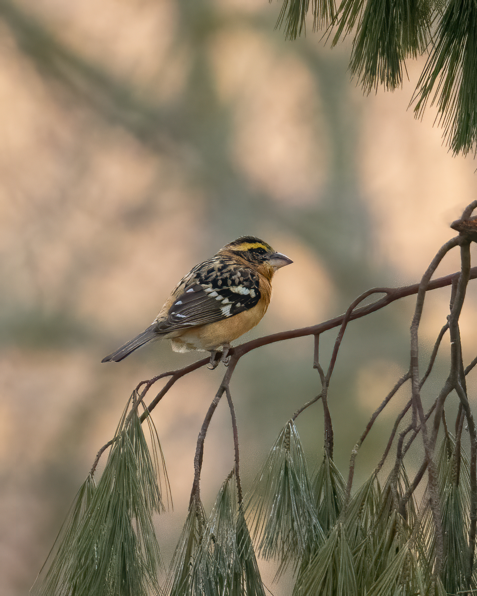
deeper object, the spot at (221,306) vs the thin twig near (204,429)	spot at (221,306)
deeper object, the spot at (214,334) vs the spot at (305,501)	spot at (214,334)
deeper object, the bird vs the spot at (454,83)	bird
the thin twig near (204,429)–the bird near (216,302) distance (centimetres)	15.3
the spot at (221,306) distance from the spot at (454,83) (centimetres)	25.2
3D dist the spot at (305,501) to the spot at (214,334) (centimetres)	17.1
